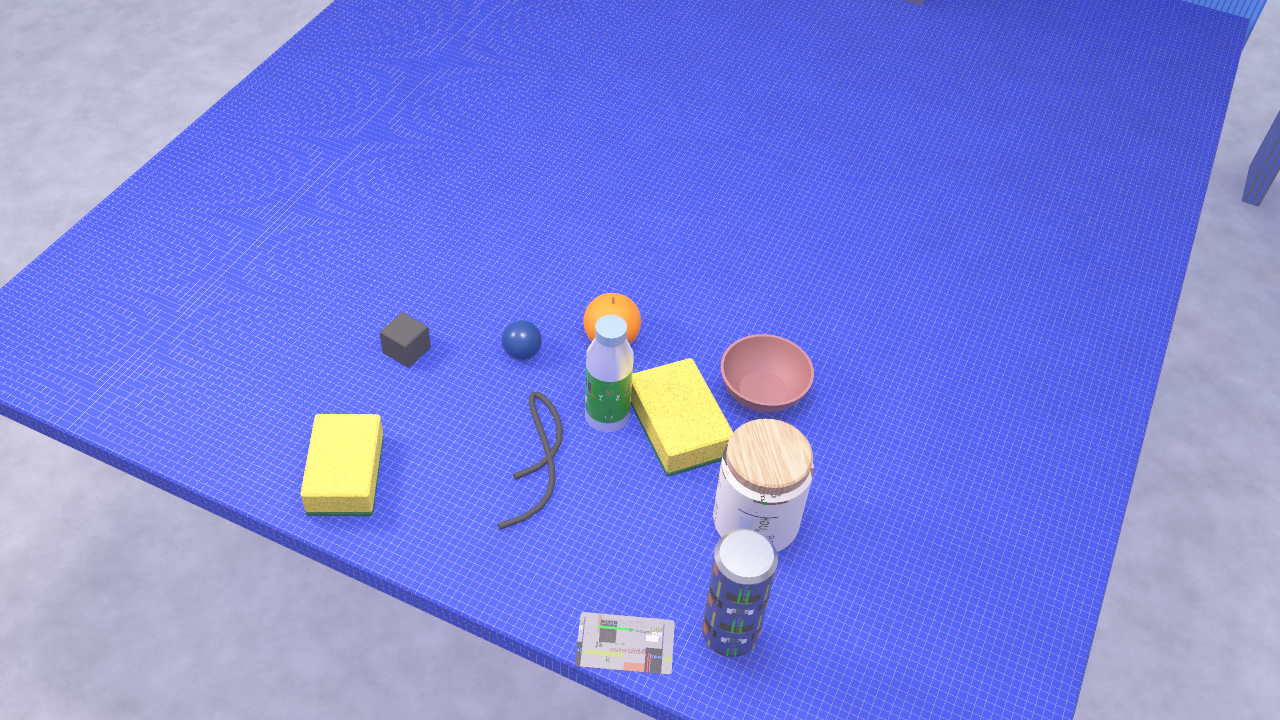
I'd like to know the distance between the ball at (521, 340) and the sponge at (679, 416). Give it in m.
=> ~0.19 meters.
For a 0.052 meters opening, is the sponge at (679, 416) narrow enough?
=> No.
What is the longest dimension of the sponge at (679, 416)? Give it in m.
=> ~0.12 meters.
